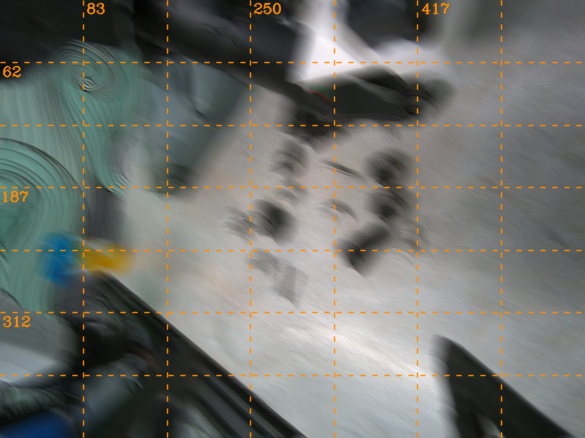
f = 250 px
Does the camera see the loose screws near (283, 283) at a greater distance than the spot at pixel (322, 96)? Yes.
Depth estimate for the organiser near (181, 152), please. The z-distance from the camera to the organiser near (181, 152) is 38.4 centimeters.
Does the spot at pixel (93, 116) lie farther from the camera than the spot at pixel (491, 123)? Yes.
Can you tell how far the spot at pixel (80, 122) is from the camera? In this image, the depth of the spot at pixel (80, 122) is roughly 64.8 centimeters.
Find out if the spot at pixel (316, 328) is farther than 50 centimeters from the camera No.
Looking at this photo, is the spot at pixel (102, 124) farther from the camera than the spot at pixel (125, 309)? Yes.
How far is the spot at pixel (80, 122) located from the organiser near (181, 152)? Taking depth into account, the spot at pixel (80, 122) and the organiser near (181, 152) are 46.3 centimeters apart.
